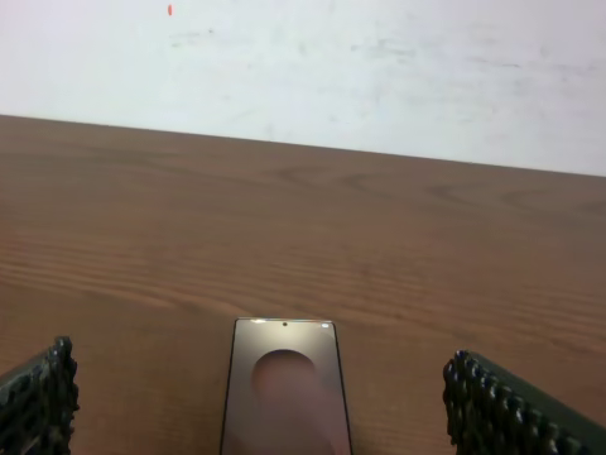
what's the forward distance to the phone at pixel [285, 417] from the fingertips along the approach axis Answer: approx. 0.107 metres
